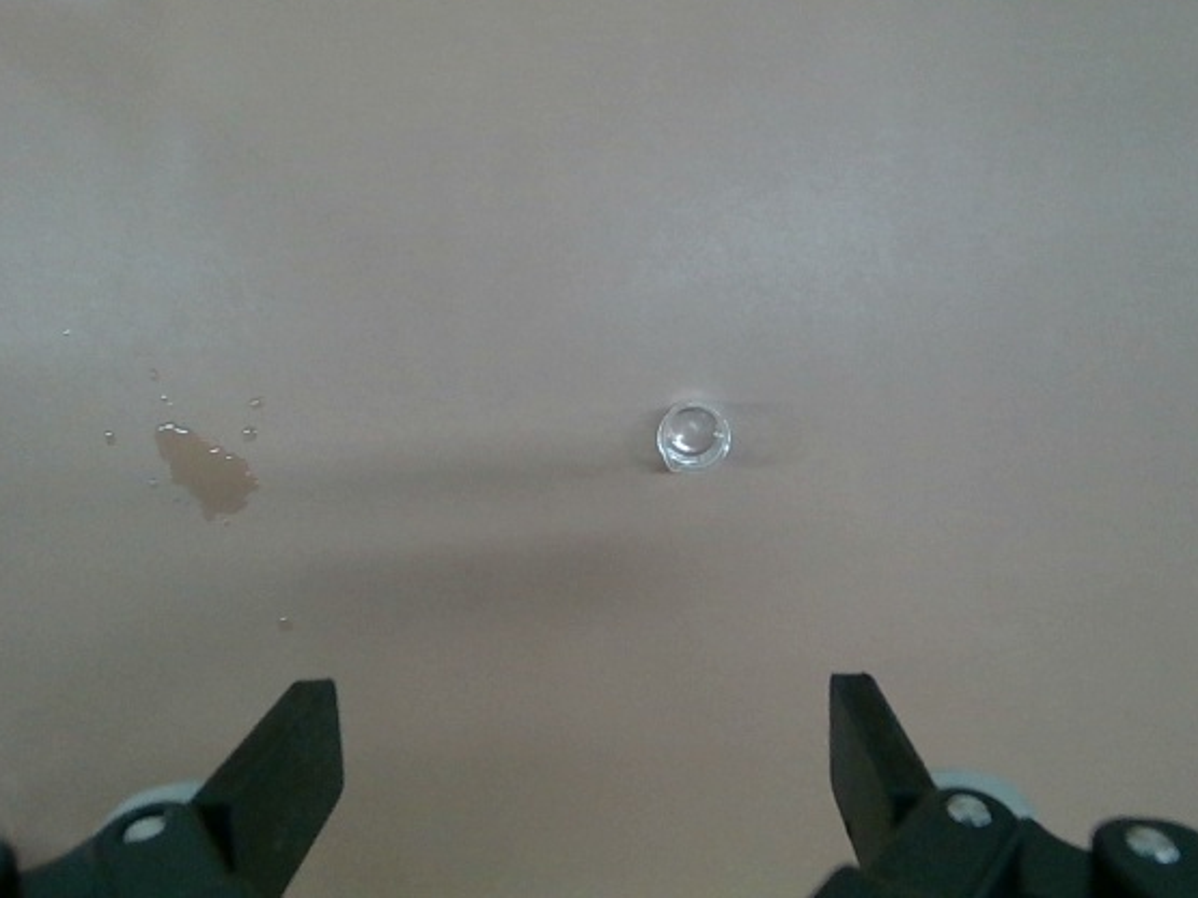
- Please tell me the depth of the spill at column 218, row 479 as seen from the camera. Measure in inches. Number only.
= 25.9
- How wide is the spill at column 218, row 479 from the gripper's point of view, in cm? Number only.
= 4.4
